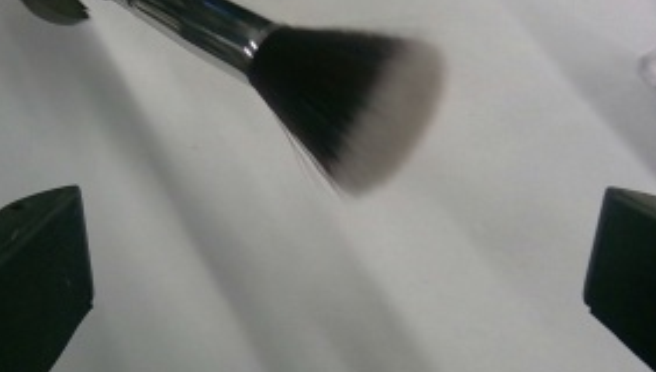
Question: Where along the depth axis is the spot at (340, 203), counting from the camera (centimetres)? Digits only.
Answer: 18.4

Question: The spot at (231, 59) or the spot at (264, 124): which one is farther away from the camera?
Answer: spot at (264, 124)

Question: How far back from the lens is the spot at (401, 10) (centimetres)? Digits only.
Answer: 21.1

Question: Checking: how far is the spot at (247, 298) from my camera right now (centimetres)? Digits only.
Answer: 17.2

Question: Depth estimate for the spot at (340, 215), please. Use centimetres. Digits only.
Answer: 18.3

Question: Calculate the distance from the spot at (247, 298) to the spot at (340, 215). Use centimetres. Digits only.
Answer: 4.4

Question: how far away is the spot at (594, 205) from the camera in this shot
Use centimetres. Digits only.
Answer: 19.0

